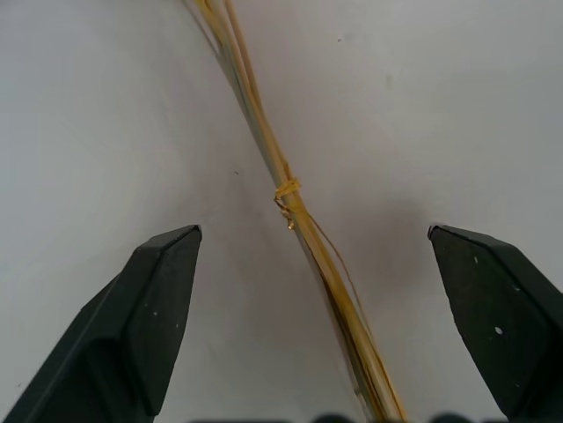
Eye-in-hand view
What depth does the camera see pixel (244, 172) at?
It's roughly 0.125 metres from the lens.
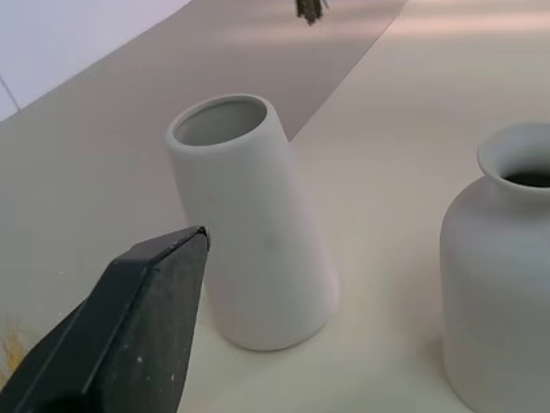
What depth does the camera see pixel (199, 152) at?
It's roughly 0.264 metres from the lens.
